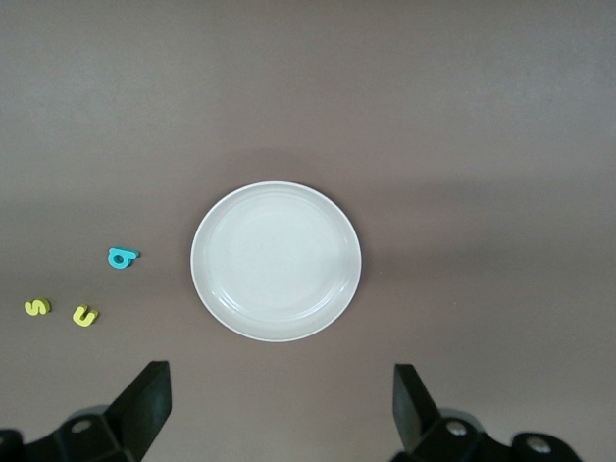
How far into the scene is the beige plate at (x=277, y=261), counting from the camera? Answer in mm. About 466mm
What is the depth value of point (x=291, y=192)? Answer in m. About 0.437m
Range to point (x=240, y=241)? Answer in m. About 0.457m
